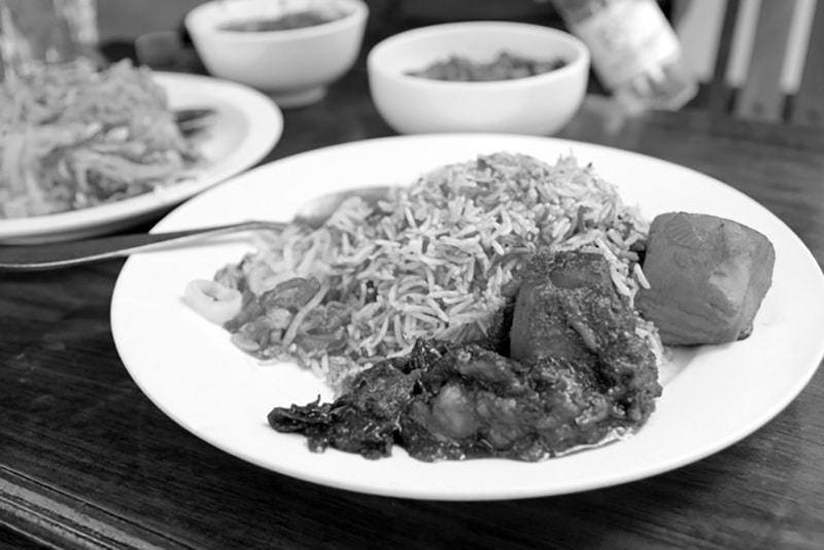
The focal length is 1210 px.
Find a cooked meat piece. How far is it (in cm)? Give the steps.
Position in the image: (501, 390)
Edges: (275, 427), (643, 341)
Apparent span = √((643 − 275)² + (427 − 341)²) = 378 px
Real span ≈ 12.4 cm
Distance from the camera = focal length × real span / apparent span = 1210 × 12.4 / 378 = 39.7 cm
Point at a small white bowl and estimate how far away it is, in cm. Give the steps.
Position in the image: (474, 96)
Edges: (369, 81), (587, 79)
Apparent span = √((587 − 369)² + (81 − 79)²) = 218 px
Real span ≈ 11.5 cm
Distance from the camera = focal length × real span / apparent span = 1210 × 11.5 / 218 = 63.8 cm
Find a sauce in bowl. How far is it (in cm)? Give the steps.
Position in the image: (487, 70)
Edges: (409, 72), (565, 64)
Apparent span = √((565 − 409)² + (72 − 64)²) = 156 px
Real span ≈ 8.6 cm
Distance from the camera = focal length × real span / apparent span = 1210 × 8.6 / 156 = 66.7 cm
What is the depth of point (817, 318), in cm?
41.5
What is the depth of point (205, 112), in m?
0.679
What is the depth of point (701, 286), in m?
0.426
